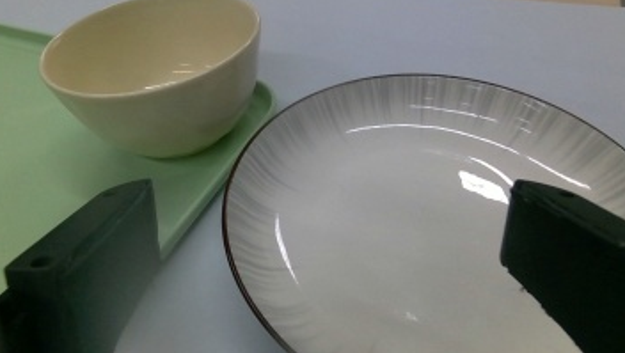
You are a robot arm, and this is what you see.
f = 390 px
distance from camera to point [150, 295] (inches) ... 6.8
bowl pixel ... [155, 71]
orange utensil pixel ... No orange utensil in view
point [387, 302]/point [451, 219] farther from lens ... point [451, 219]
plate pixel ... [416, 224]
